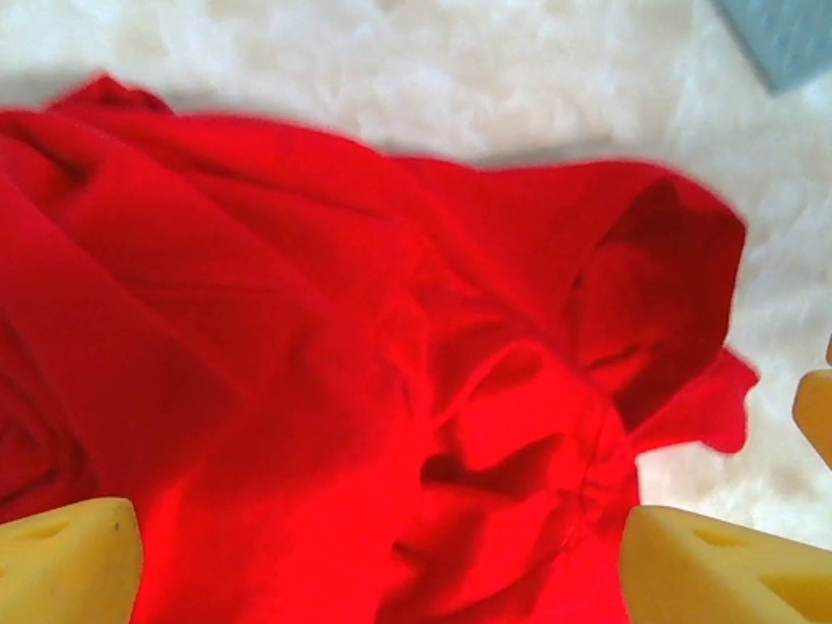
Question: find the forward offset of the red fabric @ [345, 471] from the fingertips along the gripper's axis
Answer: Close to 63 mm.

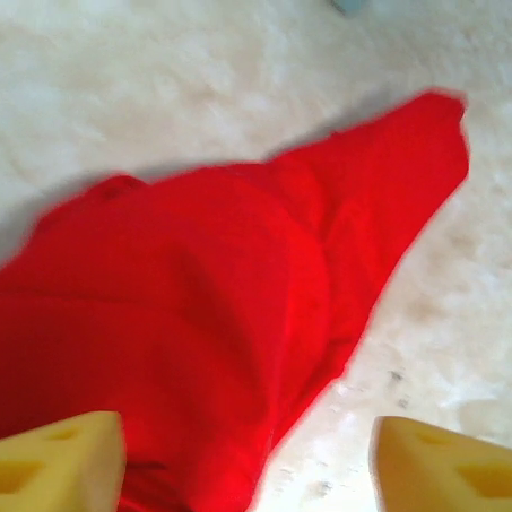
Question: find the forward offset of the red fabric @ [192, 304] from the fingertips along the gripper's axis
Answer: Close to 132 mm.

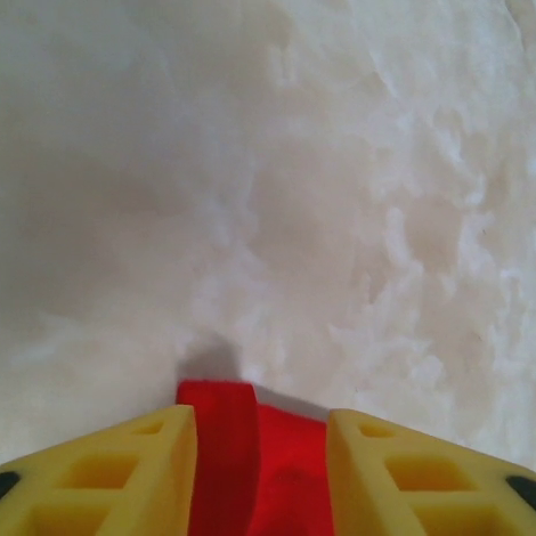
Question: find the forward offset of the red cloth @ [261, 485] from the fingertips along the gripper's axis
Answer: Close to 26 mm.

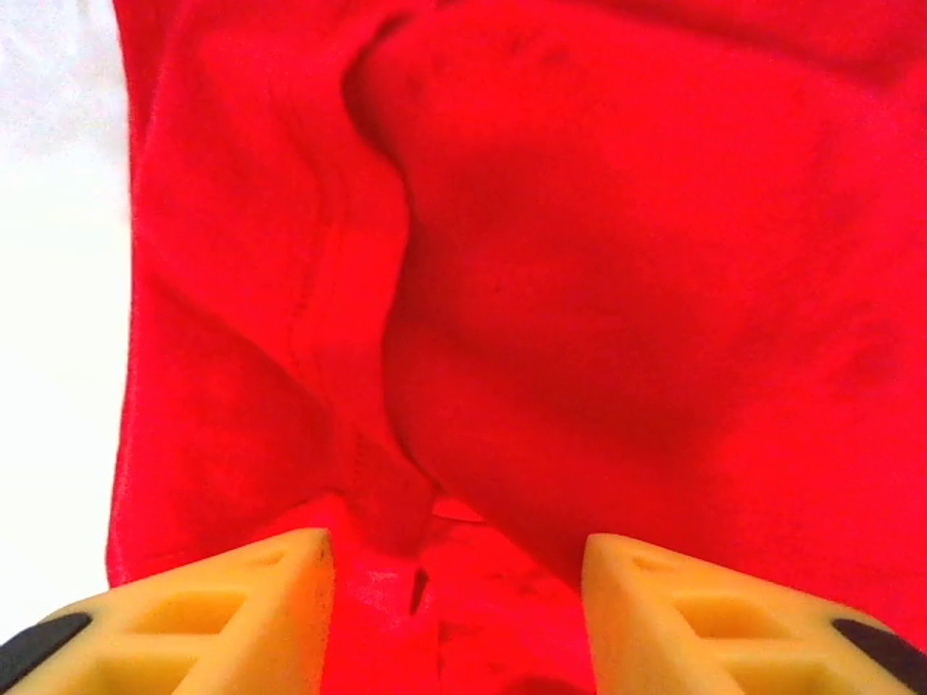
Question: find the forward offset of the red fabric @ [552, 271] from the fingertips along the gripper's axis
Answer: Close to 47 mm.

